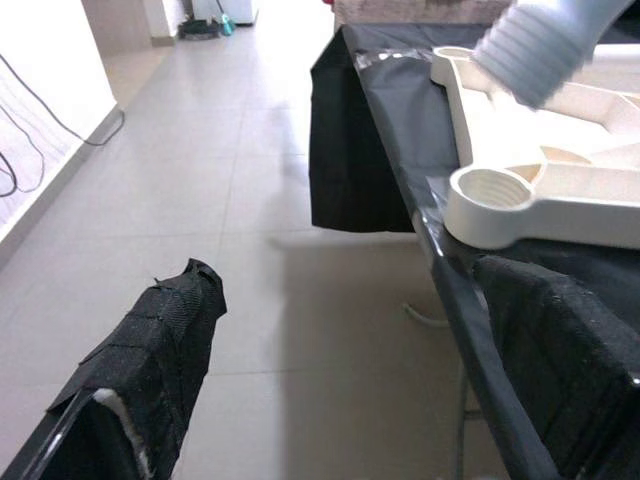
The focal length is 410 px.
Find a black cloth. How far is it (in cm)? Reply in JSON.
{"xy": [570, 354], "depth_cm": 6.9}
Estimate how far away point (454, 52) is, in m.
0.468
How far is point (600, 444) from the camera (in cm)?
6.3
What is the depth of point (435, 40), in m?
0.575
